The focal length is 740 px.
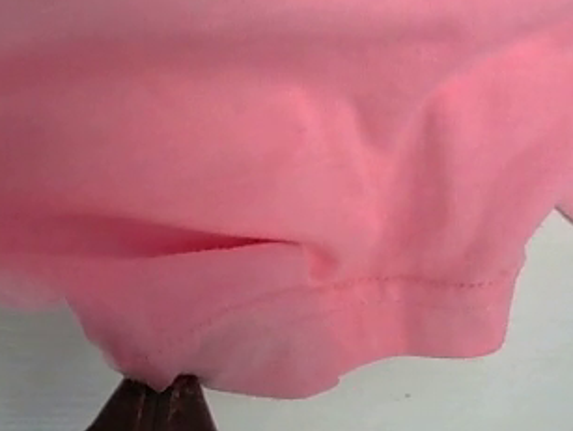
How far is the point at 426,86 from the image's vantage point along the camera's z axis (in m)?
0.174

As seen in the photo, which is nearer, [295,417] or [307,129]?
[307,129]

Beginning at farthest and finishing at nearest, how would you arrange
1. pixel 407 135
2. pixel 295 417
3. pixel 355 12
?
1. pixel 295 417
2. pixel 407 135
3. pixel 355 12

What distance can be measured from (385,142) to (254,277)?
44mm

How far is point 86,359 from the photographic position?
18.7 cm

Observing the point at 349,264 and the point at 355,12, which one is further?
the point at 349,264

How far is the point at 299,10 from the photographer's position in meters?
0.152

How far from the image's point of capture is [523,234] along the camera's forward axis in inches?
7.62

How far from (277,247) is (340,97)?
0.123 feet

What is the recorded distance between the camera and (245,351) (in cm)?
18.6

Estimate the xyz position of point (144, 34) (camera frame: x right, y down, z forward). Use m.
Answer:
(-0.028, -0.036, 0.148)

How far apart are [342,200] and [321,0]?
1.89 inches

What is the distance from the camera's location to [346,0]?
0.154 meters

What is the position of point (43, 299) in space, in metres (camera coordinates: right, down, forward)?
(-0.058, 0.020, 0.171)

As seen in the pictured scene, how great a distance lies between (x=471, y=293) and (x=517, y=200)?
0.087 feet

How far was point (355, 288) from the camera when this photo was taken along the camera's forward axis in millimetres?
193

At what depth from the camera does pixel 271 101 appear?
0.539ft

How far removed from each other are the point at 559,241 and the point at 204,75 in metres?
0.119

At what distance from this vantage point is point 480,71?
177 mm

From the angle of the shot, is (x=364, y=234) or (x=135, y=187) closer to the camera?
(x=135, y=187)

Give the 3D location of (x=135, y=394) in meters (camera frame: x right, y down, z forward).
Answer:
(-0.026, 0.031, 0.121)

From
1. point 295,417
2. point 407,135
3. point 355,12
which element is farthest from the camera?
point 295,417

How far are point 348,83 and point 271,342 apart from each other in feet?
0.218
